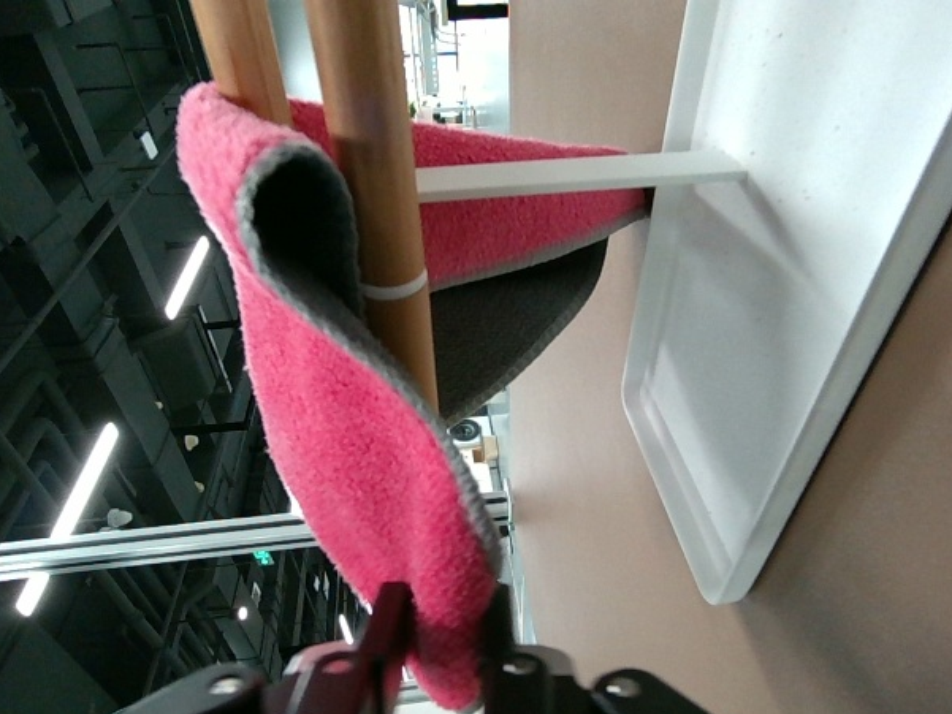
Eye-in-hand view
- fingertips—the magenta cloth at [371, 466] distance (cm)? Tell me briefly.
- Looks like 5 centimetres.
